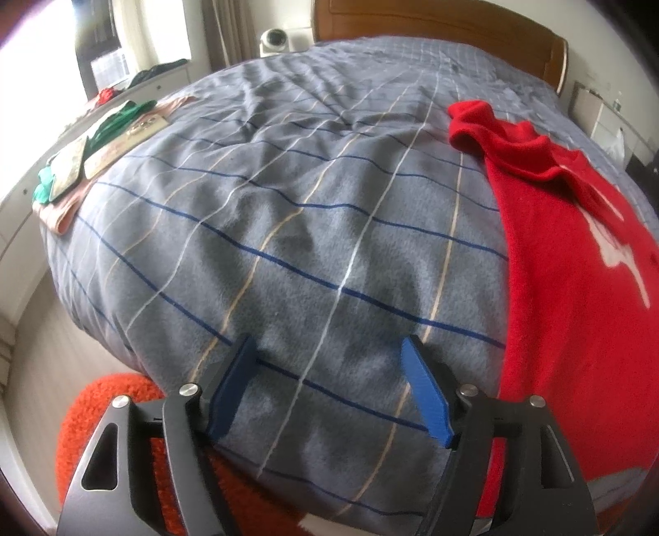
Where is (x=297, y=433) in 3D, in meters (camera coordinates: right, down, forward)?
(-0.012, 0.066, 0.090)

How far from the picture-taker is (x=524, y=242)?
0.403ft

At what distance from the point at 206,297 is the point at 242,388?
52 millimetres

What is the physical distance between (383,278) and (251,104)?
0.980 ft

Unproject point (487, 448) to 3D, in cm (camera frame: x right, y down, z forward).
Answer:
(4.2, 4.5, 4.4)

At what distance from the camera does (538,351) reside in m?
0.090

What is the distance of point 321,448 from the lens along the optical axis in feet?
0.286

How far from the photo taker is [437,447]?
83 mm

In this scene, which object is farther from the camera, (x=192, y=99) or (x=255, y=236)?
(x=192, y=99)

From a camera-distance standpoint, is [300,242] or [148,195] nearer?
[300,242]

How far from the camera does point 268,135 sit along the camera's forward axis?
21.0cm

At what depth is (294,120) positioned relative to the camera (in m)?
0.227

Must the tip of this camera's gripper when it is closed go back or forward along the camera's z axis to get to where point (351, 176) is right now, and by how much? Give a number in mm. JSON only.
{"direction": "forward", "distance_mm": 31}

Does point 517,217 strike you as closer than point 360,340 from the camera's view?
No

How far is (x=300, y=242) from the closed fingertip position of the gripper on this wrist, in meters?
0.053

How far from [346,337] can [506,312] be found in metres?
0.082

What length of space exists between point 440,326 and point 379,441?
5.7cm

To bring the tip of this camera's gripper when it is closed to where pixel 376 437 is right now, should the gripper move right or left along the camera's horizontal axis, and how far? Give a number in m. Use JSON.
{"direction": "right", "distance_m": 0.021}

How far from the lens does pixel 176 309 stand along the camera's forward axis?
114 millimetres

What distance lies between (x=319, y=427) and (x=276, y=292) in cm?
6.5

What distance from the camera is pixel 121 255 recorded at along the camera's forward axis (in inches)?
5.14

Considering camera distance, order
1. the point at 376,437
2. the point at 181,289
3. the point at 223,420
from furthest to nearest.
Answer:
the point at 181,289, the point at 376,437, the point at 223,420

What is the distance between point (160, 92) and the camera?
1151 millimetres

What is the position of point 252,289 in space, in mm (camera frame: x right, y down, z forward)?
(-36, 8, 120)

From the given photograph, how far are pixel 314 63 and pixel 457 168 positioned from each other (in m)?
0.636

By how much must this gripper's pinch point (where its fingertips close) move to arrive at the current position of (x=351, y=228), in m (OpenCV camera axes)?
(0.014, -0.059, 0.006)

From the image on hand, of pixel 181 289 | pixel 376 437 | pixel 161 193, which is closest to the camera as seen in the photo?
pixel 376 437
